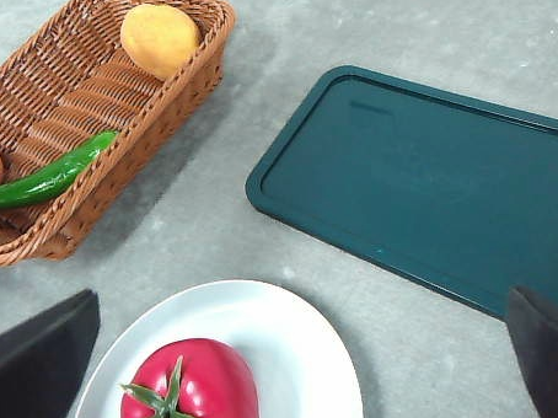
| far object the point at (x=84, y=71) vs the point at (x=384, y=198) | the point at (x=84, y=71) |
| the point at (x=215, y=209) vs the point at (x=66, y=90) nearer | the point at (x=215, y=209) |
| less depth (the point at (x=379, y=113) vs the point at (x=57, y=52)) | the point at (x=379, y=113) |
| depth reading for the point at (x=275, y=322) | 0.381 m |
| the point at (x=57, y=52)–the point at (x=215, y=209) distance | 0.247 m |
